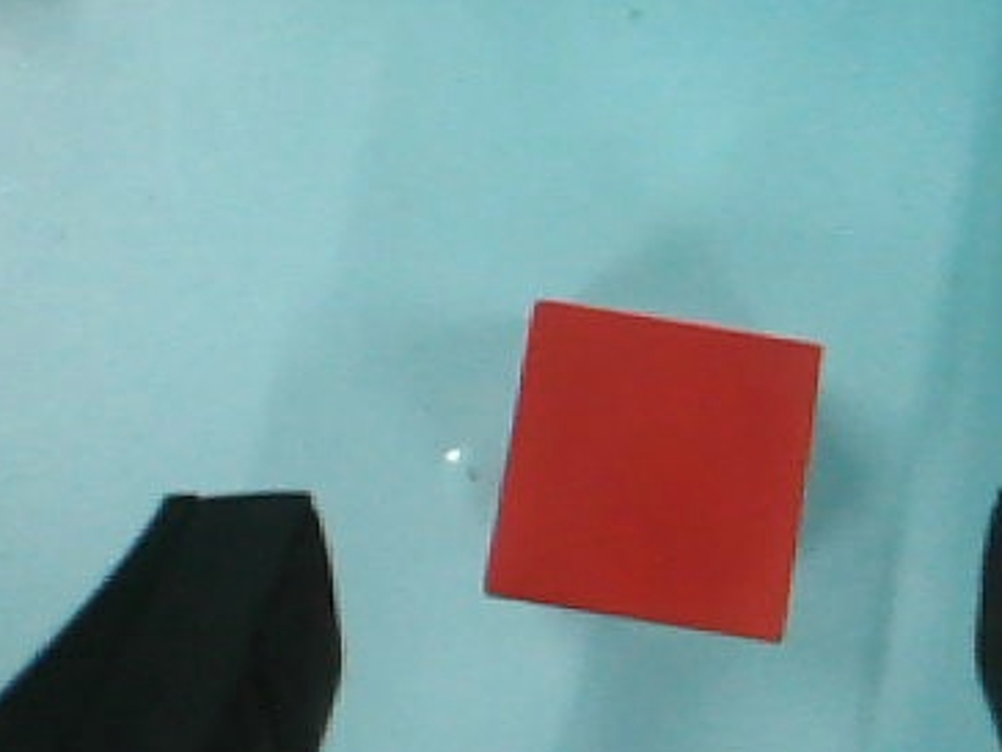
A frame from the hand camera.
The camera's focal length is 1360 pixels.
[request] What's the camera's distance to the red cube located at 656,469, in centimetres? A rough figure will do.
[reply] 16 cm.
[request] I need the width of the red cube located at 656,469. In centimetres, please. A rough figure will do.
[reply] 3 cm.
